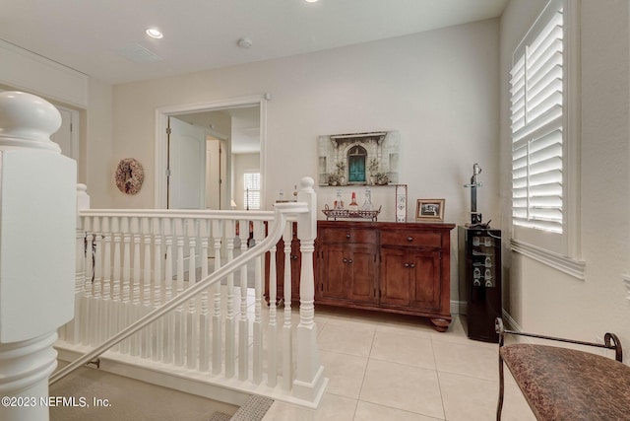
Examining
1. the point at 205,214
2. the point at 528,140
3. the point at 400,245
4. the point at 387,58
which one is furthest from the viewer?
the point at 387,58

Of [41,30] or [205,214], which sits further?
[41,30]

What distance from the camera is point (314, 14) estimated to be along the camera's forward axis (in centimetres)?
263

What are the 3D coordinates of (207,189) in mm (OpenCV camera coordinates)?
(-2149, -412, 5594)

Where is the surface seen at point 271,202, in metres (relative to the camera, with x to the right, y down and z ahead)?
(-0.53, -0.10, 3.41)

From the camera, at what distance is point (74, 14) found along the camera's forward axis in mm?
2656

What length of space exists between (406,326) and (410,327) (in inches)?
1.7

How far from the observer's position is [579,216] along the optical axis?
1.44 meters

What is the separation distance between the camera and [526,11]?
2082mm

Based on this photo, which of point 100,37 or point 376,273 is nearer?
point 376,273

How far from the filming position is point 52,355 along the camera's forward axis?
484mm

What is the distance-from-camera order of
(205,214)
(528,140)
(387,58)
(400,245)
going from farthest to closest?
(387,58) > (400,245) > (528,140) > (205,214)

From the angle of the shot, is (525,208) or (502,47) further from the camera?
(502,47)

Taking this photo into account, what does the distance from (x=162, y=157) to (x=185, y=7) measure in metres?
2.04

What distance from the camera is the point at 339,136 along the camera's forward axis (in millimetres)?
3100

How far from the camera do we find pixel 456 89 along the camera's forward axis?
2.78 metres

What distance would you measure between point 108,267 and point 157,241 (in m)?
0.57

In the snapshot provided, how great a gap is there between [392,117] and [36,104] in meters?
2.92

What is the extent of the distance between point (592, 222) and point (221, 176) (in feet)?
17.7

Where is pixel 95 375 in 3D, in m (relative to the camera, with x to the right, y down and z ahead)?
(-1.56, 1.17, 2.00)

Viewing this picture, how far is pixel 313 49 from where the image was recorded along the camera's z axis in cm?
320

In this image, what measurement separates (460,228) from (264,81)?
2770mm

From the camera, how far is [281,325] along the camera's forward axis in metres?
2.58
